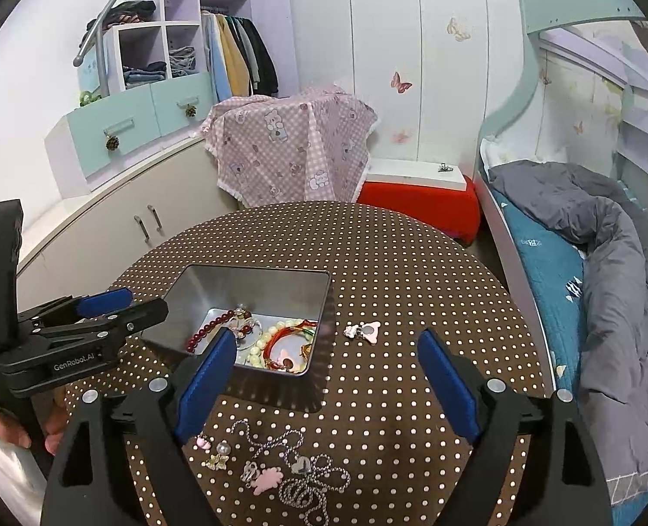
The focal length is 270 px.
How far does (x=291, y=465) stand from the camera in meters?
0.150

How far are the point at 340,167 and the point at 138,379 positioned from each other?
108.9 centimetres

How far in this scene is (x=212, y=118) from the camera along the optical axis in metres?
0.937

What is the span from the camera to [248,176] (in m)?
1.075

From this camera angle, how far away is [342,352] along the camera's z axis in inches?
8.91

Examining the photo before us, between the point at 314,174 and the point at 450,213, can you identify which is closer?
the point at 314,174

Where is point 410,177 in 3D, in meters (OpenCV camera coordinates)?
(0.449, -0.446, 1.298)

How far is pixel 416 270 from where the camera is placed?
0.299 m

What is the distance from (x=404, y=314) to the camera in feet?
0.823

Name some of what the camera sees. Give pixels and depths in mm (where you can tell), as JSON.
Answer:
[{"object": "white lid", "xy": [412, 173], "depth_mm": 1331}, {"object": "tin", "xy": [249, 290], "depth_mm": 242}, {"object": "heart", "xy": [300, 466], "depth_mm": 147}, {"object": "pink checked cloth", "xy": [292, 147], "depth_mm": 934}, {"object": "grey duvet", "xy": [609, 290]}, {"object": "pink charm", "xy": [266, 476], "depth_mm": 139}]

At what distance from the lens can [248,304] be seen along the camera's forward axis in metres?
0.256

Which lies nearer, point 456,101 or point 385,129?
point 456,101

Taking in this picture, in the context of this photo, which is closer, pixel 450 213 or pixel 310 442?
pixel 310 442

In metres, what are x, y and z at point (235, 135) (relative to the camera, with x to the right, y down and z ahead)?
(-0.367, -0.526, 0.974)

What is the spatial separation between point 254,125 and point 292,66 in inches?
27.24

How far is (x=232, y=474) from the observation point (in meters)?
0.143

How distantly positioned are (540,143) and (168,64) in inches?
78.12

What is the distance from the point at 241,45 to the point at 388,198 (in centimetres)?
114.0
